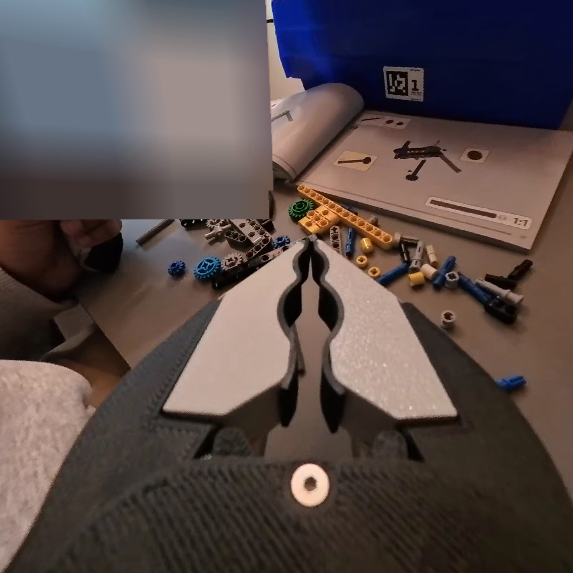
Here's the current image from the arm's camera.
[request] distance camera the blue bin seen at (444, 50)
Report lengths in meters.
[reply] approx. 0.228 meters
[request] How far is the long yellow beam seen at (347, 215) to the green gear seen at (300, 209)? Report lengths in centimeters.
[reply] approx. 4.0 centimeters
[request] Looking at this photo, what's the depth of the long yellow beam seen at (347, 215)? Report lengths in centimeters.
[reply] approx. 23.4 centimeters
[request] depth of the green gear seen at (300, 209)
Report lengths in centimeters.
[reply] approx. 25.1 centimeters
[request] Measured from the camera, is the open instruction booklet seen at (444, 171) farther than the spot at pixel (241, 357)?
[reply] yes
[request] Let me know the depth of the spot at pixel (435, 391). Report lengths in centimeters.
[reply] approx. 6.8 centimeters
